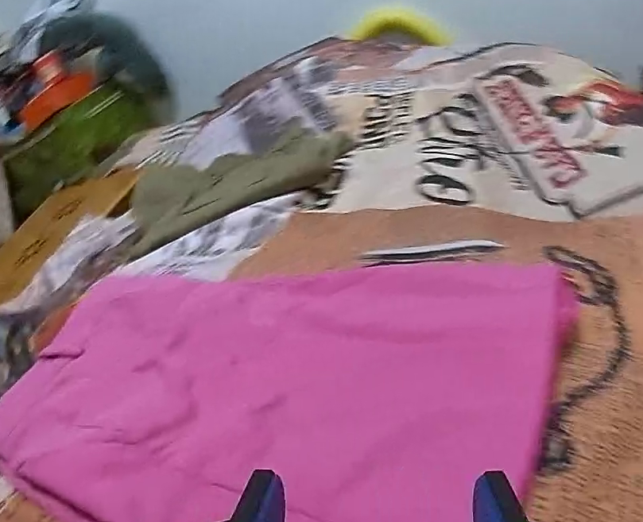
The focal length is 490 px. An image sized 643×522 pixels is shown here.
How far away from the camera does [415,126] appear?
2.106 ft

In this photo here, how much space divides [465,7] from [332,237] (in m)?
1.30

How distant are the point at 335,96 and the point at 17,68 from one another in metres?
1.68

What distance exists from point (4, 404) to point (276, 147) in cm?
46.7

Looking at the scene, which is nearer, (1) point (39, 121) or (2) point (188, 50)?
(1) point (39, 121)

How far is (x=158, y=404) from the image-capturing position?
0.27 metres

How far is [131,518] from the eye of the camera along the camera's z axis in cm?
19.0

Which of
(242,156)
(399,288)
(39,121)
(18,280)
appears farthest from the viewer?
(39,121)

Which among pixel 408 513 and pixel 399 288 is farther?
pixel 399 288

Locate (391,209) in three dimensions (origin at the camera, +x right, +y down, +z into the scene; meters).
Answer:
(0.065, -0.050, 0.465)

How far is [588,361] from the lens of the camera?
264 millimetres

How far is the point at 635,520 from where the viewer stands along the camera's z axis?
0.17m

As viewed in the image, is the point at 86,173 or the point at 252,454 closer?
the point at 252,454

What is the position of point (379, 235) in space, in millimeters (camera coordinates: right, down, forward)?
(51, -23, 441)

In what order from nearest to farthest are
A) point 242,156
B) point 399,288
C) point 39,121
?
point 399,288
point 242,156
point 39,121

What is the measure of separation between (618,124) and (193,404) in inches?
19.48

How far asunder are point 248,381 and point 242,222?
260 millimetres

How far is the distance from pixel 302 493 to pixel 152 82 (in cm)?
186.9

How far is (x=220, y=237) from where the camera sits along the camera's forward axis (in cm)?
50.3

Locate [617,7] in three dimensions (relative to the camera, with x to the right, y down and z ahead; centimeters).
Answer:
(87.7, -86.9, 120.6)

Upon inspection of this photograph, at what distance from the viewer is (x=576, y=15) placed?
50.29 inches

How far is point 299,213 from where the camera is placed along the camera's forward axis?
1.667 ft

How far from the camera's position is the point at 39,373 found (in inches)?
11.78
